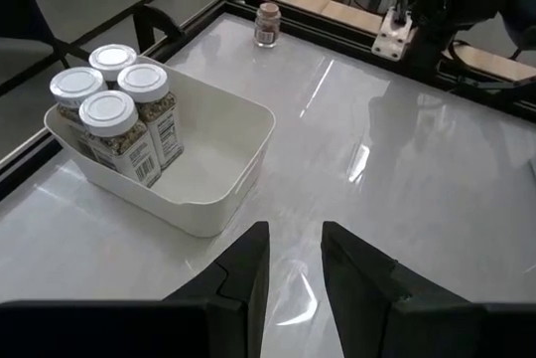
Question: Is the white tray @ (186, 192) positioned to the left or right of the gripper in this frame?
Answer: Left

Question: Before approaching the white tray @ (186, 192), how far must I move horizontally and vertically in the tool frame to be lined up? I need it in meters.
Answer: 0.102m to the left, 0.076m down

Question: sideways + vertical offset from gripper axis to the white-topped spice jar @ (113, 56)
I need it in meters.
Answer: 0.159m to the left, 0.064m up

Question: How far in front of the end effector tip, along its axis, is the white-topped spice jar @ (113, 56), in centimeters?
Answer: 22.9cm

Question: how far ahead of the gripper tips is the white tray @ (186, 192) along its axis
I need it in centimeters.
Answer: 23.1cm

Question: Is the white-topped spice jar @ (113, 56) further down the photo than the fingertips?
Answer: No

